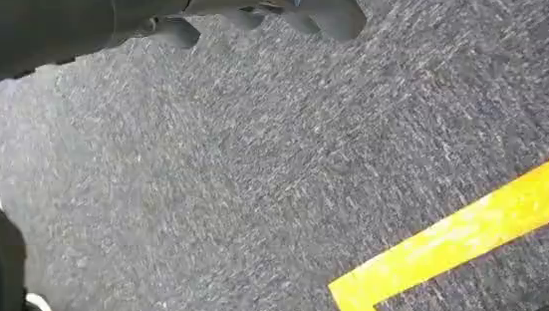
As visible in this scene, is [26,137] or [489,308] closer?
[489,308]

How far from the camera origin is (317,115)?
70.7 centimetres

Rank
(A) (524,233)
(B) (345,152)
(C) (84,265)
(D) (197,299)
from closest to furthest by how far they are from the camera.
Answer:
(A) (524,233) → (B) (345,152) → (D) (197,299) → (C) (84,265)

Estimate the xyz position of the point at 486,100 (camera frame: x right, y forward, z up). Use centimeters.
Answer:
(25.7, 54.3, 6.7)

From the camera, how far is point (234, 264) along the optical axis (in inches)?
33.84

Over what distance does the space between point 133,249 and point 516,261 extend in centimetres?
87.7

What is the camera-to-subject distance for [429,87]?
58.8cm

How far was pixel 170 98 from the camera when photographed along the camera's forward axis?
0.963 m

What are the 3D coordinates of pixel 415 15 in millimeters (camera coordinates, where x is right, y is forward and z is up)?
(190, 596, 189)

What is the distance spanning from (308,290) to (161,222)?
430 mm

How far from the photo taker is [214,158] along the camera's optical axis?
877 millimetres

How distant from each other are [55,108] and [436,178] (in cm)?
122.7

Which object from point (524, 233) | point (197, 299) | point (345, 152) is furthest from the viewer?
point (197, 299)

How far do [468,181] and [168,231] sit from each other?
67.3cm

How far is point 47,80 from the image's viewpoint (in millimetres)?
1396

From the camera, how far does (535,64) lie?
510 millimetres

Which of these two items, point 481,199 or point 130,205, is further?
point 130,205

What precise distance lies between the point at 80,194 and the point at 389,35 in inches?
40.63

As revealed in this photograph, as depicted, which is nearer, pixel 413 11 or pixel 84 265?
pixel 413 11

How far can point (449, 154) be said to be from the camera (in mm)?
573

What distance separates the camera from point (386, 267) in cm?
64.0

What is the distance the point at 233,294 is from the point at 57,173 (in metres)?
0.831

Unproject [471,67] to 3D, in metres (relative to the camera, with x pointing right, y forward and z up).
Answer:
(0.244, 0.553, 0.110)
